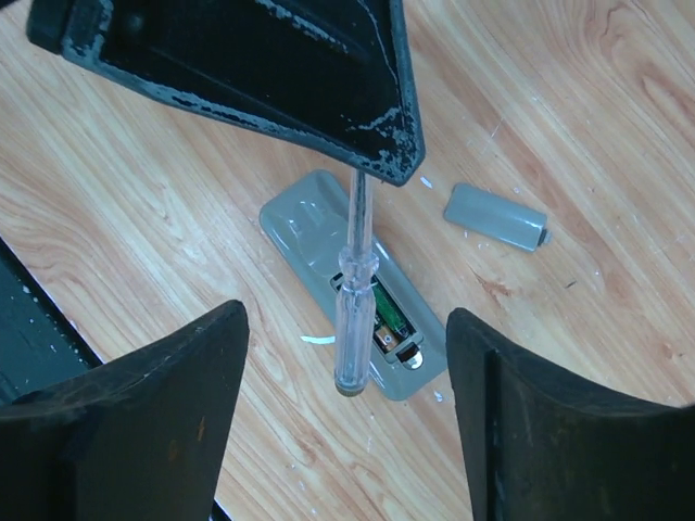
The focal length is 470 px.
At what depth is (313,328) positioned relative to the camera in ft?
0.89

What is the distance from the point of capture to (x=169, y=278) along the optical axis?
0.27m

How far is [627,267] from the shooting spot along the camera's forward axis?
27.2 cm

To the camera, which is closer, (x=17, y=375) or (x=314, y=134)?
(x=314, y=134)

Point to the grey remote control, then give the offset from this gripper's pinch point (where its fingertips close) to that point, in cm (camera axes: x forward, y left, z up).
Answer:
[304, 226], offset (10.1, 2.2, 3.5)

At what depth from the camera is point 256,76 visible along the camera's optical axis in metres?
0.10

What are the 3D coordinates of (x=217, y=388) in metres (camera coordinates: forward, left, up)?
(0.119, 0.033, -0.032)

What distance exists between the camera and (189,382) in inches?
3.95

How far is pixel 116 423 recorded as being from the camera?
0.07 metres

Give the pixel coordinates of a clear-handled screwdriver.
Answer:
[353, 326]

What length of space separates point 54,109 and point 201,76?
234 millimetres

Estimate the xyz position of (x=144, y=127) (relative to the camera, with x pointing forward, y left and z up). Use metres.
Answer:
(0.273, 0.117, 0.077)

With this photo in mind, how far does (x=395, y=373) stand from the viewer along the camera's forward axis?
250 millimetres

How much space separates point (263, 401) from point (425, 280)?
11.7 centimetres

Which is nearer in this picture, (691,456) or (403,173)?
(691,456)

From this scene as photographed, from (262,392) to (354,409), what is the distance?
0.05 metres

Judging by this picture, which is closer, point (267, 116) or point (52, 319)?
point (267, 116)

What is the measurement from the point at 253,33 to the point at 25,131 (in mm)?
248

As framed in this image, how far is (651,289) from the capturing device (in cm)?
27.1
